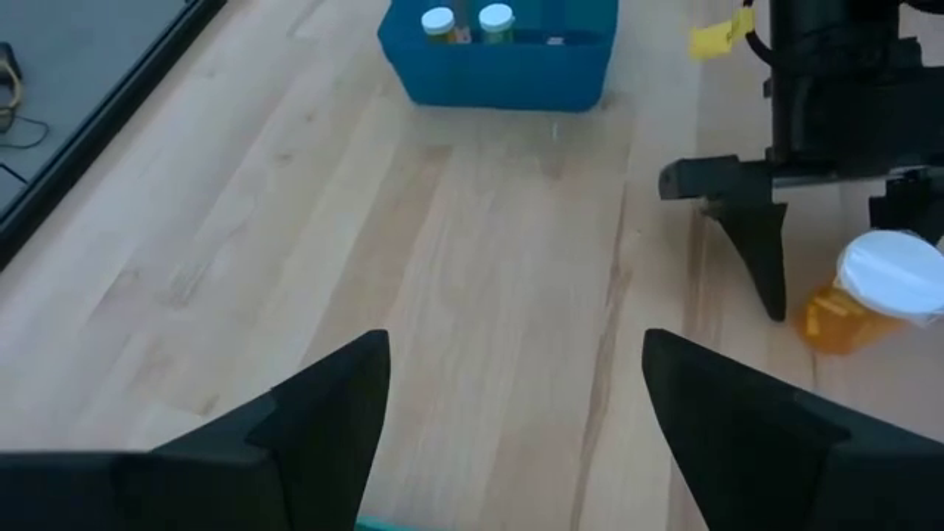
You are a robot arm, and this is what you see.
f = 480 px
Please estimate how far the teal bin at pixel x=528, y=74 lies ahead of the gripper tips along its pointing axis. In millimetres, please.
301 mm

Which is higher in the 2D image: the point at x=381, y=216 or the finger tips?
The point at x=381, y=216

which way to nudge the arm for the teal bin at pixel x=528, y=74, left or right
Right

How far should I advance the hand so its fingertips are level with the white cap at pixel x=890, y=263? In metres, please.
0.119 m

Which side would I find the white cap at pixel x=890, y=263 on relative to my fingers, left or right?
Right

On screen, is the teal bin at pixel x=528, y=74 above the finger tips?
Yes

